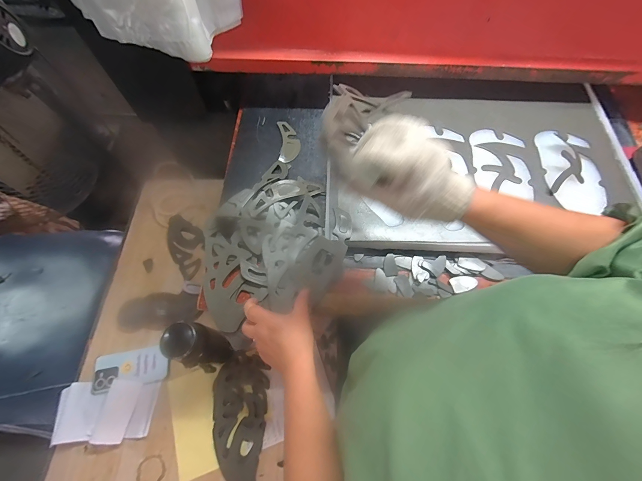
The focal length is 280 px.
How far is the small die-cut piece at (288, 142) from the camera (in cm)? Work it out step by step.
Opposite edges: (285, 121), (286, 163)
Real size parallel to the image plane ≈ 9.1 cm
Size in the image = √((286 − 285)² + (163 − 121)²) = 42 px
Distance from the camera = focal length × real size / size in the image = 280 × 9.1 / 42 = 60.7 cm
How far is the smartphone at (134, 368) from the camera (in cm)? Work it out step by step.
Opposite edges: (94, 376), (168, 361)
Real size parallel to the image plane ≈ 17.9 cm
Size in the image = √((168 − 94)² + (376 − 361)²) = 76 px
Distance from the camera = focal length × real size / size in the image = 280 × 17.9 / 76 = 65.9 cm
